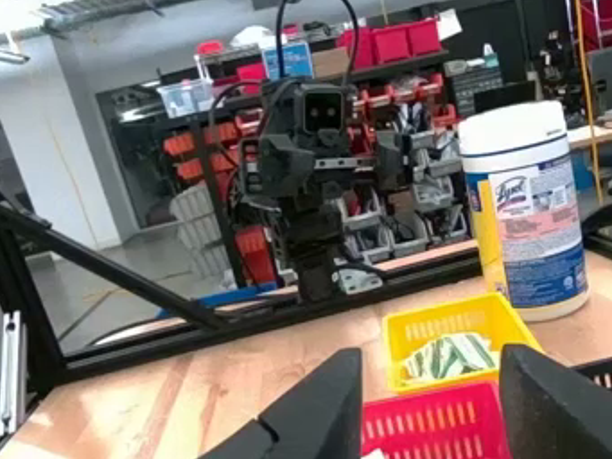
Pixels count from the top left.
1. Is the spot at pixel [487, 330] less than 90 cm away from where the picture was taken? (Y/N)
Y
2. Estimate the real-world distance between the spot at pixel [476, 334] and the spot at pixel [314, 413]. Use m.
Just about 0.451 m.
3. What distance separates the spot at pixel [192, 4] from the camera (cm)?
Roughly 478.4 cm from the viewpoint.
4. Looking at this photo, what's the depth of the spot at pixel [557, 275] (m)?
It's about 0.550 m away.
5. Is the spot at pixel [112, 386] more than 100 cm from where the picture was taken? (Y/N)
N
